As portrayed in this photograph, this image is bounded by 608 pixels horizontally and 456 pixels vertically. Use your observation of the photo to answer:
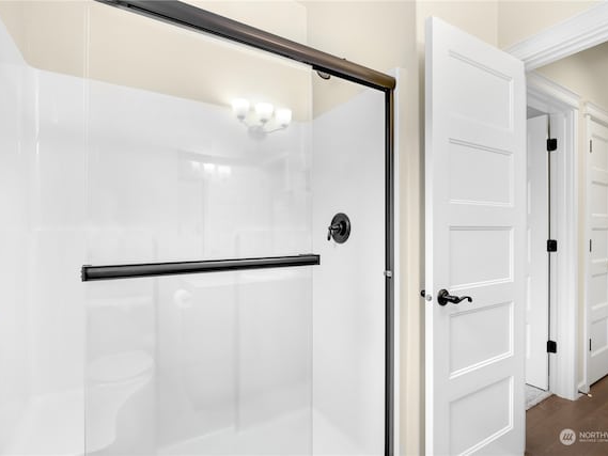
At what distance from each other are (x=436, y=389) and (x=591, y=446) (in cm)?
126

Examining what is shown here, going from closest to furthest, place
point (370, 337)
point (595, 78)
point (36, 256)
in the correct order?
point (36, 256) < point (370, 337) < point (595, 78)

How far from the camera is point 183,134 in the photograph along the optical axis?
148cm

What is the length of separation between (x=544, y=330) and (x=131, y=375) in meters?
2.61

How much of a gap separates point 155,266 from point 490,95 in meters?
1.61

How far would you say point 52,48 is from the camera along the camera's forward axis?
1298 millimetres

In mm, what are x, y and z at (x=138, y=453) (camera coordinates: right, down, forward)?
(-695, 946, 1413)

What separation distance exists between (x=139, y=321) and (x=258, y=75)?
4.05ft

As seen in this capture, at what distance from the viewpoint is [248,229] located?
1631mm

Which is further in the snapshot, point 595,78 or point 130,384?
point 595,78

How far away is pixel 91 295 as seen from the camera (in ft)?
4.21

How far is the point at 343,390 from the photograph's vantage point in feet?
5.68

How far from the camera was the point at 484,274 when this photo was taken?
149 cm

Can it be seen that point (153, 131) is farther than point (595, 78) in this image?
No

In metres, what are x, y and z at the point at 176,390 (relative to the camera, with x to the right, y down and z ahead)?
(-0.56, 0.71, 1.48)

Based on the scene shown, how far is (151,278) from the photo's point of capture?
1.40 meters

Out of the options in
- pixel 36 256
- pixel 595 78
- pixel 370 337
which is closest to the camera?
pixel 36 256

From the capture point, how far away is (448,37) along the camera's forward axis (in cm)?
135

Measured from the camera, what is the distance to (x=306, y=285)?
5.97 feet

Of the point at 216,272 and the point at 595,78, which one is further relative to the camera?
the point at 595,78

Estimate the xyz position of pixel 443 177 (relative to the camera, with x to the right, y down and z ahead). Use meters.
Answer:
(0.54, -0.20, 1.34)

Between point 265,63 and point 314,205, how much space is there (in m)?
0.74

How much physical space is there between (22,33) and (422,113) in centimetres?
158
